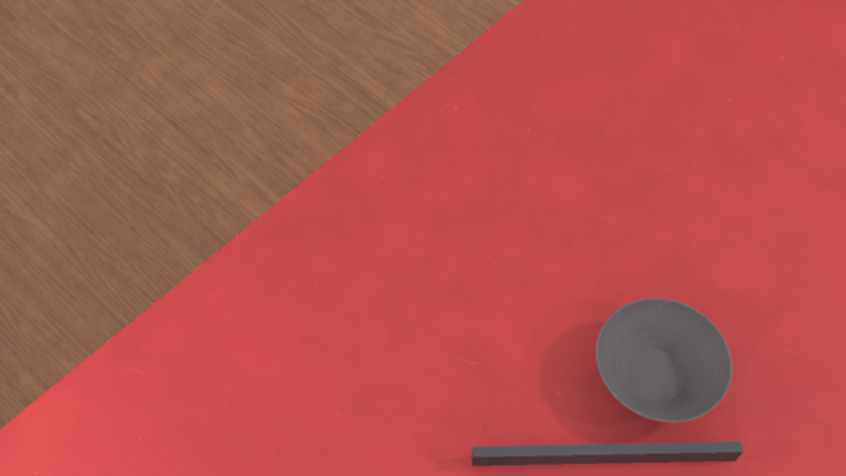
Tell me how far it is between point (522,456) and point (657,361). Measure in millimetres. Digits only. 149
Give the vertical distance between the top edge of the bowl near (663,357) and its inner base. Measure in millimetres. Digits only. 33
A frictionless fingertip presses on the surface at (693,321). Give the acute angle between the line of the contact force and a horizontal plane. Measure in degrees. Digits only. 36
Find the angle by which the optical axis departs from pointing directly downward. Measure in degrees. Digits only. 31
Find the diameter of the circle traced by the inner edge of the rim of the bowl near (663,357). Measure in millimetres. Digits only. 106
